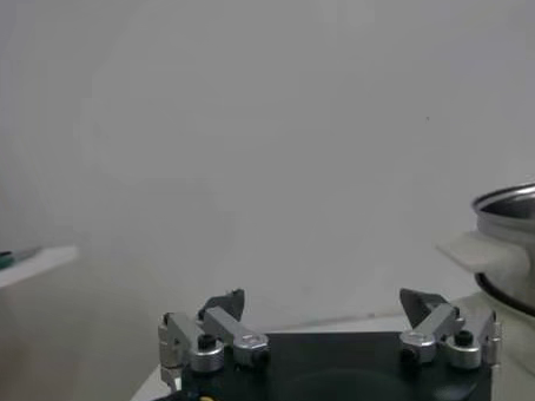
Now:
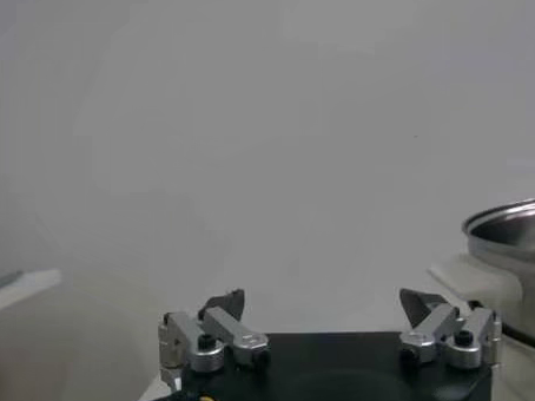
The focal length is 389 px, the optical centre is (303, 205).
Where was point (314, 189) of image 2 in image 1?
[324, 170]
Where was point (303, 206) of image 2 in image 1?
[313, 188]
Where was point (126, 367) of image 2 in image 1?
[139, 343]
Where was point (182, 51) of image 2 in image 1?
[195, 31]
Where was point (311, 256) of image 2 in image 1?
[321, 237]
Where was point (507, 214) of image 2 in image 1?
[517, 194]
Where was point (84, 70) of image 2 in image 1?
[99, 50]
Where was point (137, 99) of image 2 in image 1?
[150, 80]
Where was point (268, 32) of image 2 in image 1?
[280, 13]
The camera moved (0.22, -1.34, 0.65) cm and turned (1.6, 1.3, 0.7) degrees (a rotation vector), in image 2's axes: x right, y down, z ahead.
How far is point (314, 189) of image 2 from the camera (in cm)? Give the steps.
Same point in image 1: (324, 170)
Lens distortion: small
With the camera's turn undone = (324, 170) rotated by (-1.6, -1.3, -0.7) degrees = (315, 181)
Parallax in y = 181 − 189 = -8 px, too small to triangulate
Estimated depth ≈ 64.0 cm
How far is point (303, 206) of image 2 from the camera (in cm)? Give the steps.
Same point in image 1: (313, 188)
Lens distortion: small
With the camera's turn undone = (313, 188) rotated by (-1.6, -1.3, -0.7) degrees = (304, 199)
Parallax in y = 199 − 206 = -7 px, too small to triangulate
Estimated depth ≈ 64.4 cm
